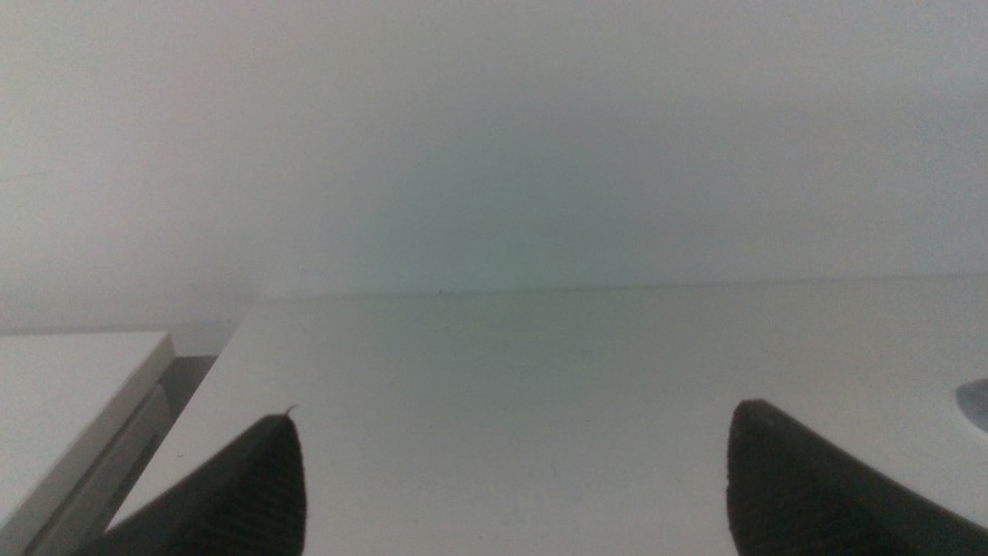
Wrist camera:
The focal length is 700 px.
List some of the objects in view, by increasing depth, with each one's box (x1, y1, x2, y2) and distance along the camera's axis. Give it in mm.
- white drawer cabinet: [114, 276, 988, 556], 463 mm
- white drawer cabinet: [0, 332, 174, 556], 488 mm

